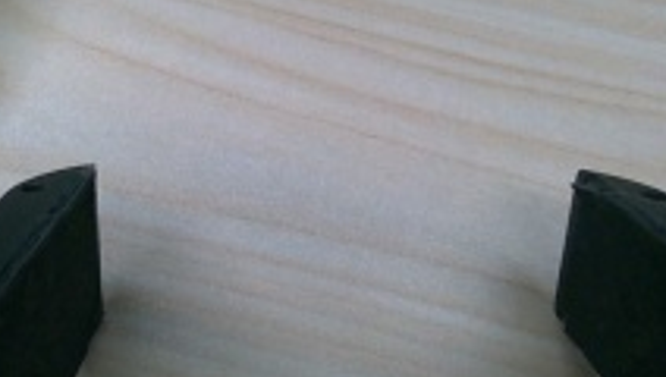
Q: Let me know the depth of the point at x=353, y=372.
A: 4.0 inches.
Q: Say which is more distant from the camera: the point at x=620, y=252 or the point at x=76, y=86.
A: The point at x=76, y=86.
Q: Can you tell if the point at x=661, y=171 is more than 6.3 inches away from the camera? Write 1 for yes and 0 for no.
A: 0
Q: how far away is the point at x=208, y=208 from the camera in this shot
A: 4.4 inches.
